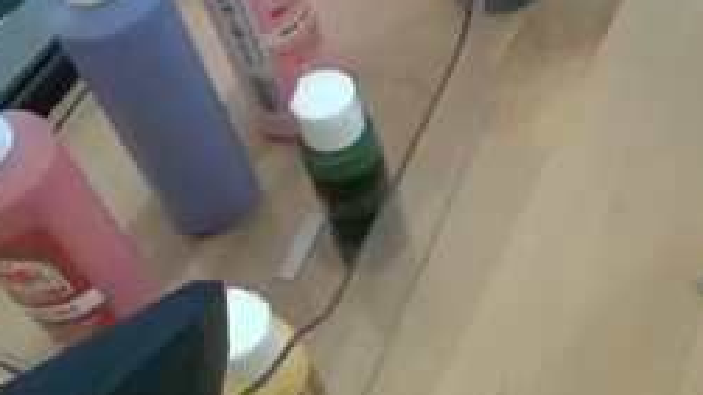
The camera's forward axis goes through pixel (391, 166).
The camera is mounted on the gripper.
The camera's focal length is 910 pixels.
Estimate the offset from the camera to the small green bottle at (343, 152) in m, expressed along x right, y forward, z up.

(-0.020, 0.368, 0.005)

